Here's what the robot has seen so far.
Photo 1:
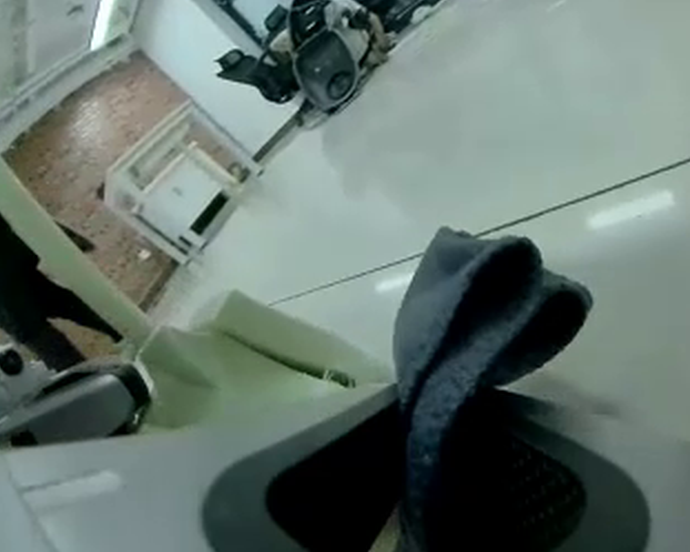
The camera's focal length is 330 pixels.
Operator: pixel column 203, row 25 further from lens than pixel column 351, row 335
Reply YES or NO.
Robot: YES.
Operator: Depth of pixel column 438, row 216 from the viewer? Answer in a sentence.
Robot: Along the camera's viewing axis, pixel column 438, row 216 is 0.9 ft out.
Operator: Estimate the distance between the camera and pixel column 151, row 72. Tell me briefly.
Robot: The scene depth at pixel column 151, row 72 is 13.2 ft.
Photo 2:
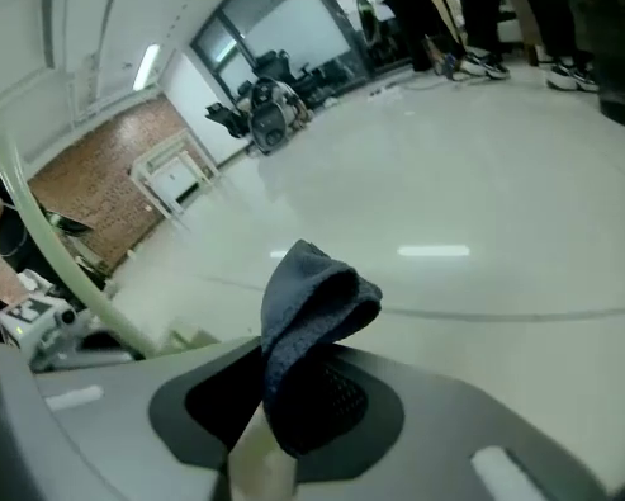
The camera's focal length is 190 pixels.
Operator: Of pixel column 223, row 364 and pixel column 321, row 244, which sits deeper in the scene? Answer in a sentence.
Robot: In terms of distance to the camera, between pixel column 223, row 364 and pixel column 321, row 244 the larger belongs to pixel column 321, row 244.
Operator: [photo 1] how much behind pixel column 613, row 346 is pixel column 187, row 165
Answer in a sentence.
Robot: The difference in camera distance, pixel column 187, row 165 minus pixel column 613, row 346, is 12.1 ft.
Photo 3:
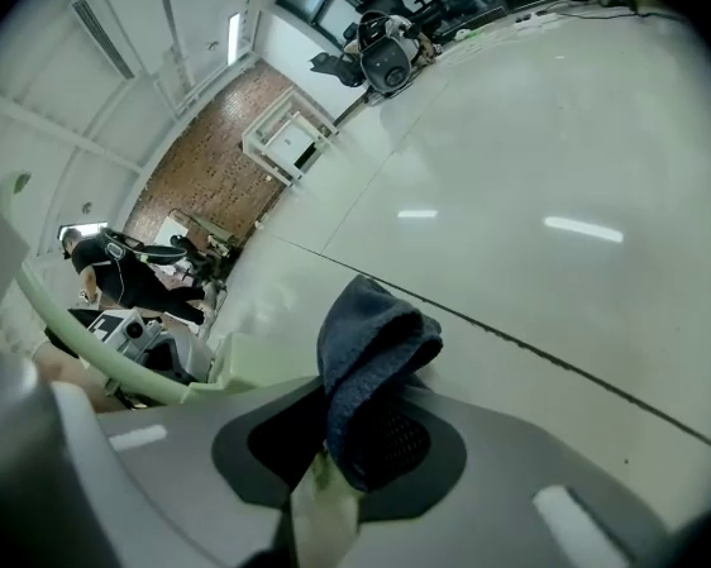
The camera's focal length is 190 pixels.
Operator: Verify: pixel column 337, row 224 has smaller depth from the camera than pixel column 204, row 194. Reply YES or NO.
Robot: YES.
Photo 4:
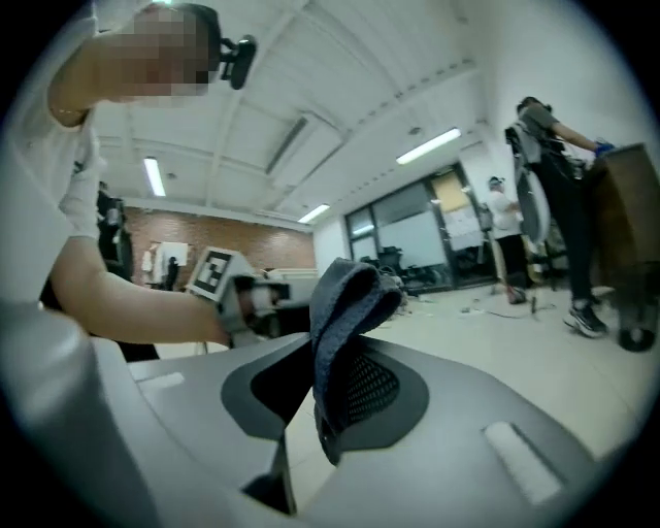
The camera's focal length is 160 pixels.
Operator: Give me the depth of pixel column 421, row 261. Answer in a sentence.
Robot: Relative to the camera, pixel column 421, row 261 sits at a depth of 10.3 ft.
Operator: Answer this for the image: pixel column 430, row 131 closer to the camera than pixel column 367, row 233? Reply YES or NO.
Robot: YES.
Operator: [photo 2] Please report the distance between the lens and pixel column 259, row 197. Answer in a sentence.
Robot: Seen from the camera, pixel column 259, row 197 lies at a depth of 2.2 ft.
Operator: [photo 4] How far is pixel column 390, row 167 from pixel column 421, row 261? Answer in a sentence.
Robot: In the real scene, pixel column 390, row 167 and pixel column 421, row 261 are separated by 7.3 ft, point to point.
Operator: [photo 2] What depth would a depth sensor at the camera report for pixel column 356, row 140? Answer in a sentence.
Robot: The z-distance from the camera to pixel column 356, row 140 is 2.0 ft.
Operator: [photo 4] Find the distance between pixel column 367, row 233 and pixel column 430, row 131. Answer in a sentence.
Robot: As the crow flies, pixel column 367, row 233 to pixel column 430, row 131 is 9.2 ft.
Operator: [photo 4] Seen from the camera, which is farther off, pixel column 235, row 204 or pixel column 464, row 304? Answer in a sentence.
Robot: Ranking pixel column 235, row 204 and pixel column 464, row 304 by depth, the farther comes out as pixel column 235, row 204.
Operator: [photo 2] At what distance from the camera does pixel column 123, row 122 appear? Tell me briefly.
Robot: The scene depth at pixel column 123, row 122 is 7.5 ft.
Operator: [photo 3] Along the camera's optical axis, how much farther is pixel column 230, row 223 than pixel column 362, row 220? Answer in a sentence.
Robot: Along the optical axis, pixel column 230, row 223 is offset behind pixel column 362, row 220 by 9.6 ft.
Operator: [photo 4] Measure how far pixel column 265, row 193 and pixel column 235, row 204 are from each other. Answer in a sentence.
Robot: The vector from pixel column 265, row 193 to pixel column 235, row 204 has a length of 3.1 ft.
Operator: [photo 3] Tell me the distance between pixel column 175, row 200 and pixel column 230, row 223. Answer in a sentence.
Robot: The distance separating pixel column 175, row 200 and pixel column 230, row 223 is roughly 4.0 ft.
